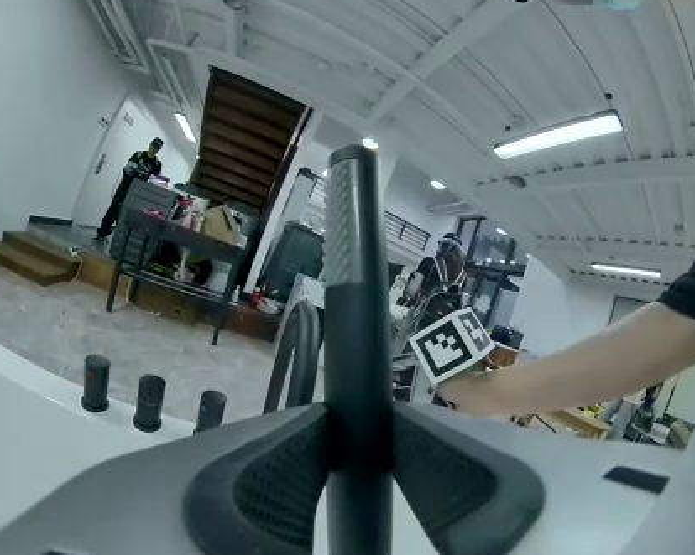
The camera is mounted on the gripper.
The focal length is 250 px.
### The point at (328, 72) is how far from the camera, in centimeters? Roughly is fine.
222 centimeters.

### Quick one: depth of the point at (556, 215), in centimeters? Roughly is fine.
290 centimeters.

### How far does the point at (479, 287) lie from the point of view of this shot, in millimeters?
7075 millimeters.

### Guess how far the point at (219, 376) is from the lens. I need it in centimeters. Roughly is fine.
152 centimeters.

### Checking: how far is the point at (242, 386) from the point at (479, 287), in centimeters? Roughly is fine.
726 centimeters.

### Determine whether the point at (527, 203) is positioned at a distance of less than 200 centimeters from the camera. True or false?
False.

